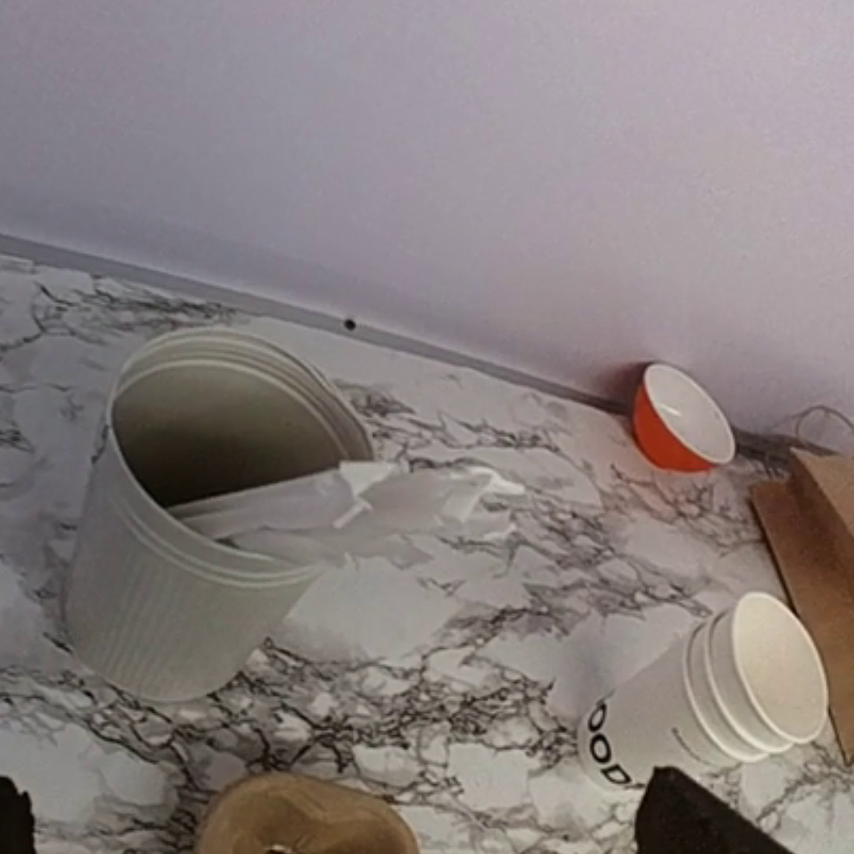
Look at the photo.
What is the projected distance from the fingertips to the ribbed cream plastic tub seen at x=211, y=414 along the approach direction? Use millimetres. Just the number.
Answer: 230
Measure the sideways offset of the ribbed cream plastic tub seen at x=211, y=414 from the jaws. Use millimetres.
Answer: left by 52
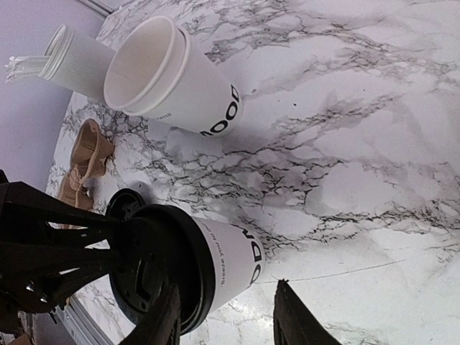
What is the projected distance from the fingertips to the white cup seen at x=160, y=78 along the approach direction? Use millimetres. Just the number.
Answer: 110
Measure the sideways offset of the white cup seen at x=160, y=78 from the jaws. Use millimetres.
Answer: left by 44
